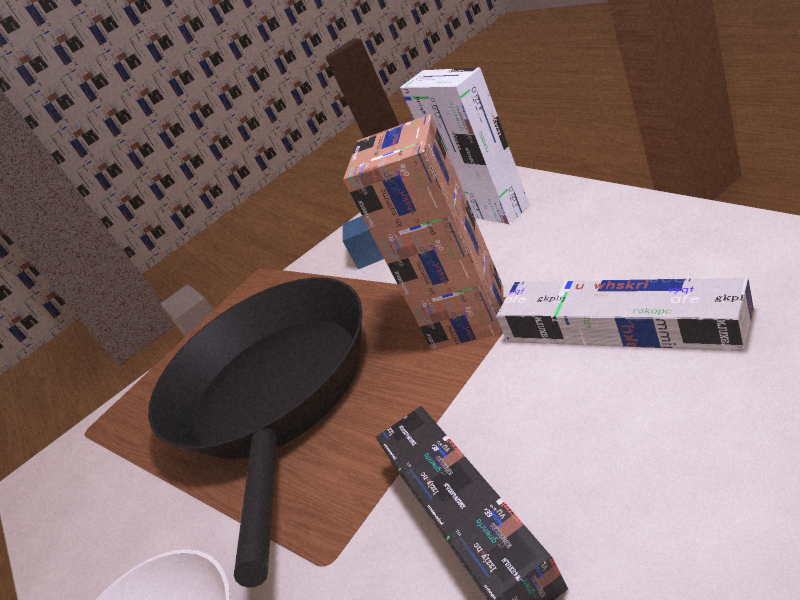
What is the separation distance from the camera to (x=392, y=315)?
2.467 ft

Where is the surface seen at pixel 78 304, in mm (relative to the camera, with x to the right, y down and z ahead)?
(-1209, 17, 2685)

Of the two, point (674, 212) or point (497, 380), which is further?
point (674, 212)

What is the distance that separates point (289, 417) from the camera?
0.624 m

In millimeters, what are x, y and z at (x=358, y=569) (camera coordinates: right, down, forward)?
(-30, 194, 515)

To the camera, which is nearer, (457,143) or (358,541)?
(358,541)

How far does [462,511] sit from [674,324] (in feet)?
0.710

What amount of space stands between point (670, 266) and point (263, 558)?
419 millimetres

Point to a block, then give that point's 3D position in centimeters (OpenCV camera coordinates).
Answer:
(360,243), at (-4.7, -6.7, 84.1)

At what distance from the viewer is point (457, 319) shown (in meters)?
0.651

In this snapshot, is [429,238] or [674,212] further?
[674,212]

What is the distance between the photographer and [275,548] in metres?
0.564

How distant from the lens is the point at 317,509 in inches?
22.73

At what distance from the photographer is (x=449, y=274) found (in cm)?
62.1

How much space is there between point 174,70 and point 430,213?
3150 millimetres

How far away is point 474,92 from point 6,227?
2276 mm

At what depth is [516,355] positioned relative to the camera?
625mm

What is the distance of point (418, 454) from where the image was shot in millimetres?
528
